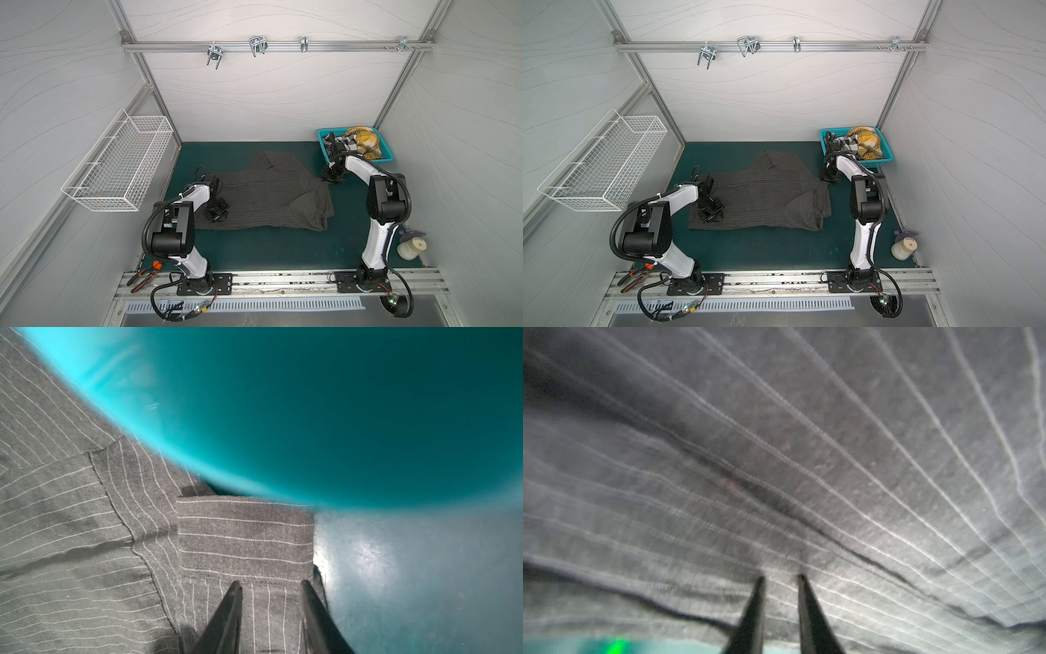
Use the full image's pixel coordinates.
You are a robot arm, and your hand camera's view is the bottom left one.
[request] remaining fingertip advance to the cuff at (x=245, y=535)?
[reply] About 3.7 centimeters.
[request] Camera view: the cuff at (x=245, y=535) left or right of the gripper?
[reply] Left.
